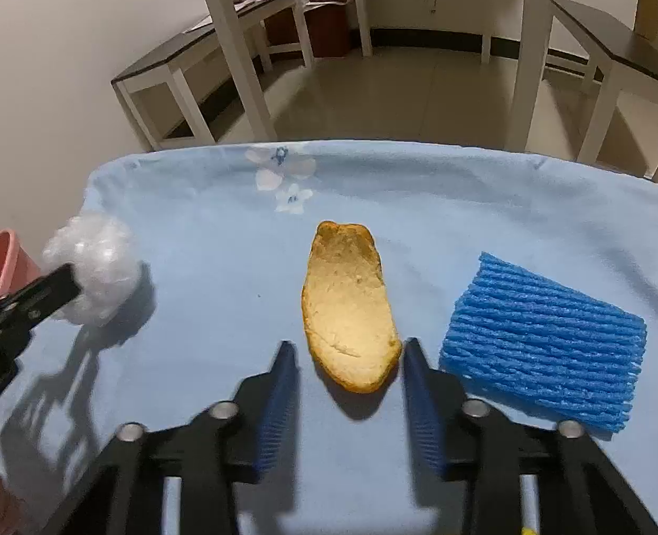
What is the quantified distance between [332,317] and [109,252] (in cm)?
12.2

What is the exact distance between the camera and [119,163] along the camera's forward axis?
0.788 ft

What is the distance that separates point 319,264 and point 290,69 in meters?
1.66

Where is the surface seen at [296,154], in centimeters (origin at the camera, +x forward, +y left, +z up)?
(18.6, 2.0, 6.7)

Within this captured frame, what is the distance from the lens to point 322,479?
105 millimetres

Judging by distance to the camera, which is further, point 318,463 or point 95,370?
point 95,370

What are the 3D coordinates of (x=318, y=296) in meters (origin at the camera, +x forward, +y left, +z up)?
(0.133, 0.004, -0.012)

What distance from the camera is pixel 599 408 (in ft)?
0.27

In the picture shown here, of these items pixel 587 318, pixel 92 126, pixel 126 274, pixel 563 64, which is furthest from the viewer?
pixel 563 64

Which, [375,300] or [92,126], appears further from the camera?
[92,126]

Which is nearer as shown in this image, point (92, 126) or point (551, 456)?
point (551, 456)

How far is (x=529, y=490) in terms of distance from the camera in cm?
8.3

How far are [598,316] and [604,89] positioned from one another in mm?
713

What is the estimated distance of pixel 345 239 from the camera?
5.37 inches

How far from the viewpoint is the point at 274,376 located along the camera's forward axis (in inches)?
3.75

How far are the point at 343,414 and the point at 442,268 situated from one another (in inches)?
3.04

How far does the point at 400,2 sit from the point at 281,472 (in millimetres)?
1811

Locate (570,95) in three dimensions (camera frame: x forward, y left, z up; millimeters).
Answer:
(1002, -1062, 779)

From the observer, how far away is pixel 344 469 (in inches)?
4.17

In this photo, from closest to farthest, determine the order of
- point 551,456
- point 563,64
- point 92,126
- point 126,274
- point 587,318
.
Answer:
point 551,456 → point 587,318 → point 126,274 → point 92,126 → point 563,64

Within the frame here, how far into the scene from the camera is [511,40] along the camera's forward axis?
1131 mm

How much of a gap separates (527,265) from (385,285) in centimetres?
6.9

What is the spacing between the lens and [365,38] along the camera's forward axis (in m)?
1.32
